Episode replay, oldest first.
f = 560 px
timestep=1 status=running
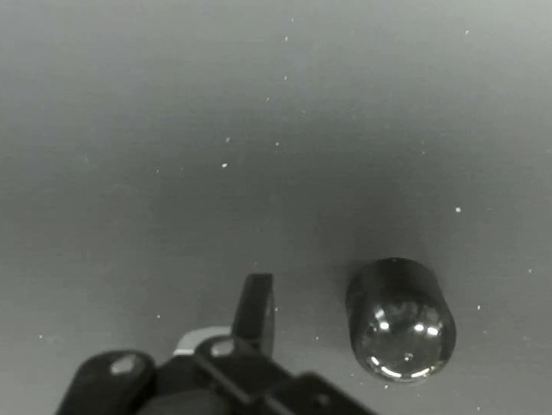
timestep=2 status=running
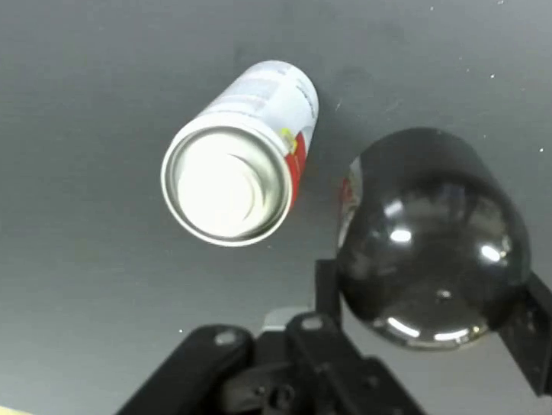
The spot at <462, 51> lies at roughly 0.321 meters from the camera.
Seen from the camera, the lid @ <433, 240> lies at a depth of 0.133 meters.
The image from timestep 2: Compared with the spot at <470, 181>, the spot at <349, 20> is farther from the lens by 0.183 meters.
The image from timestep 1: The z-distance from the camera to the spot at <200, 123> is 0.277 meters.
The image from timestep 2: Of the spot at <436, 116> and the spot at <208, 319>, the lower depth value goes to the spot at <436, 116>.
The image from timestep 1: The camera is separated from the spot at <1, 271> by 0.311 meters.
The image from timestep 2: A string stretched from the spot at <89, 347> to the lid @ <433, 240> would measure 0.378 meters.
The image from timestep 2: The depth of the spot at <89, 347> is 0.447 meters.
